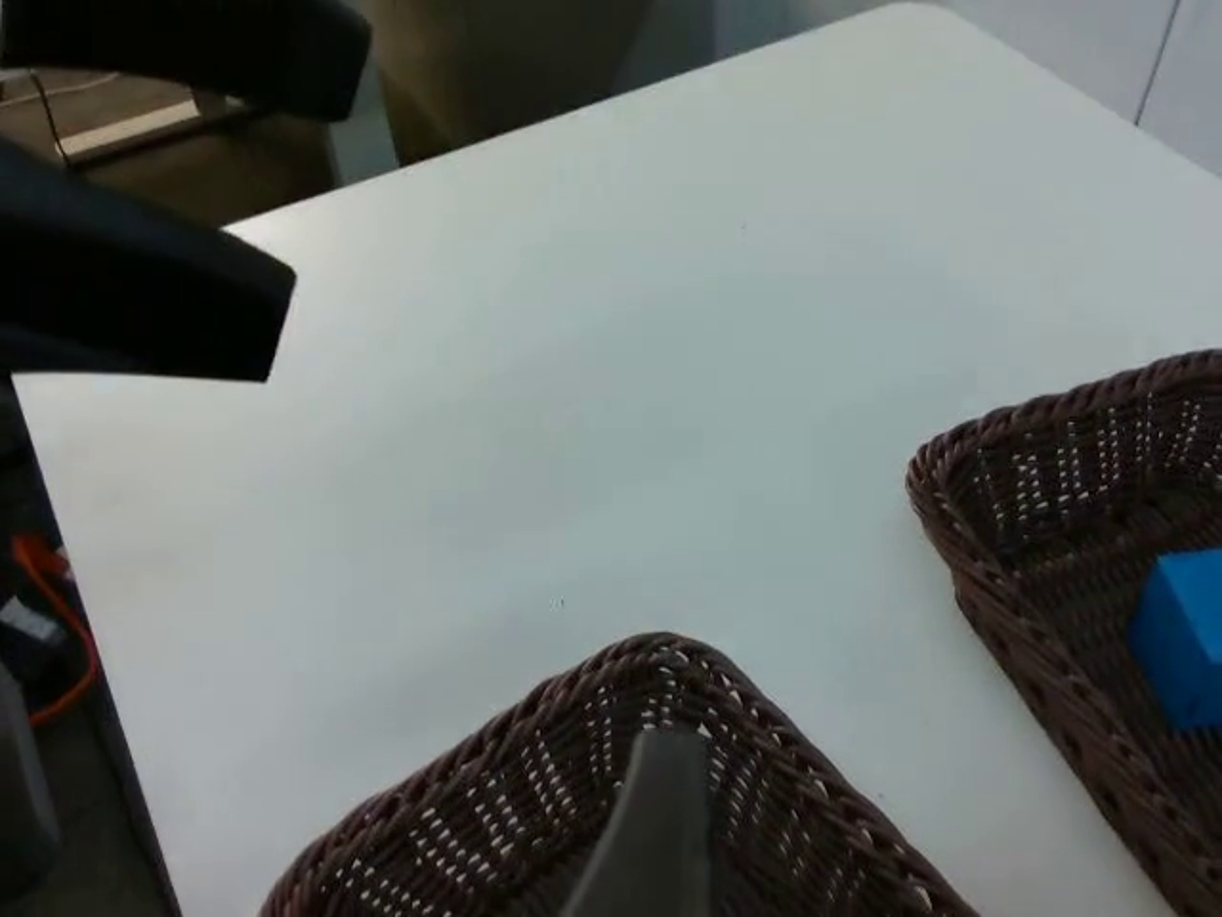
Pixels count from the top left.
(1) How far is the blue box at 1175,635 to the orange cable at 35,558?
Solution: 53.7 in
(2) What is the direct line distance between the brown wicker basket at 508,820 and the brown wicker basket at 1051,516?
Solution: 10.8 in
